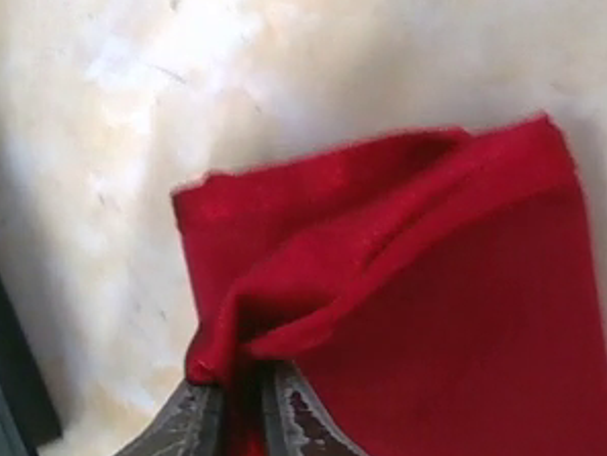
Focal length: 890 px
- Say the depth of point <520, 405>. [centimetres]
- 15.3 centimetres
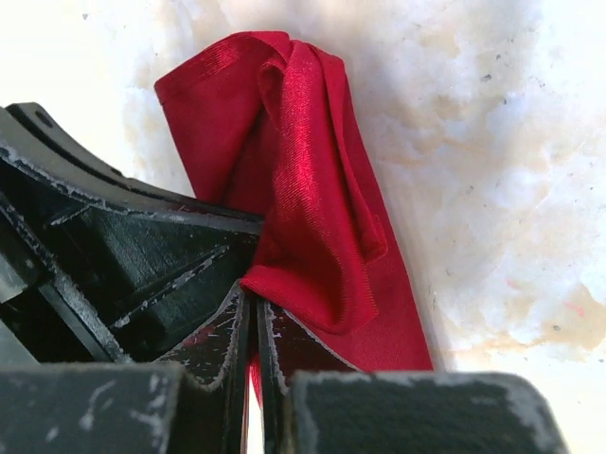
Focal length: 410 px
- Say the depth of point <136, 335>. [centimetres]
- 13.5 centimetres
